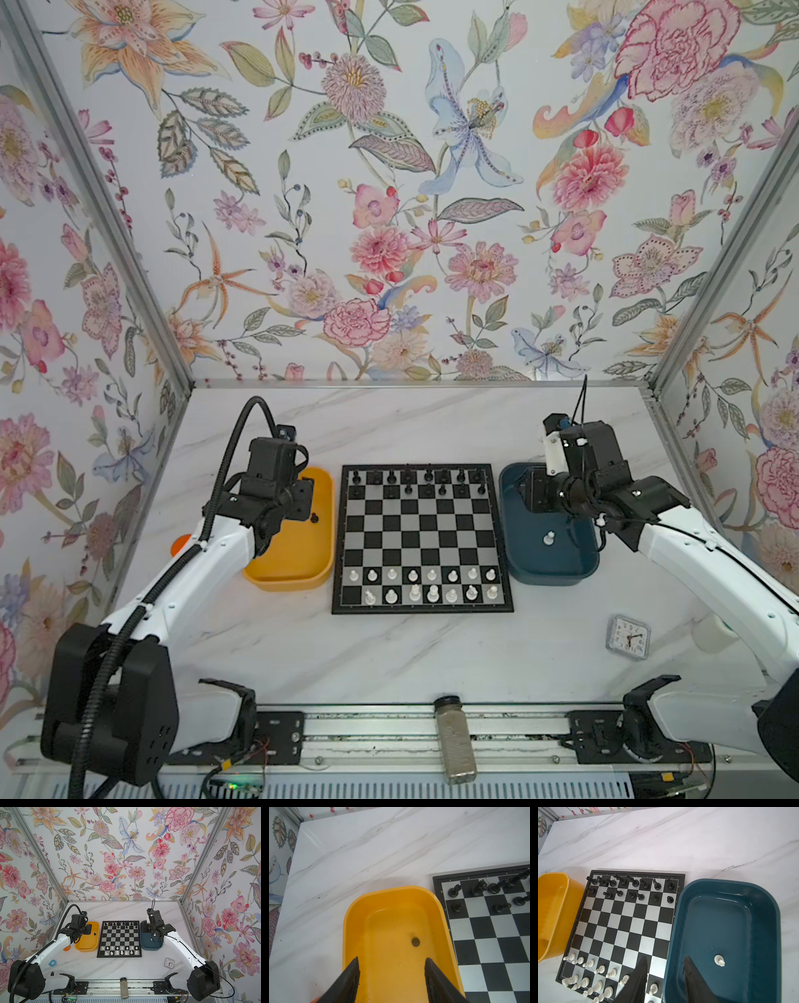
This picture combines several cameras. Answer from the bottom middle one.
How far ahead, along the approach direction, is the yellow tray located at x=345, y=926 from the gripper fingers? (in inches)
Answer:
About 3.3 in along the axis.
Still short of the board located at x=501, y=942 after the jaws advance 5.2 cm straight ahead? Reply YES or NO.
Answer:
YES
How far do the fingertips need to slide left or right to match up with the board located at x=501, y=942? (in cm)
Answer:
Estimate: 18.7 cm to the right.
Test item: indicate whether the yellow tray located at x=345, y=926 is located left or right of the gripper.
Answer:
left
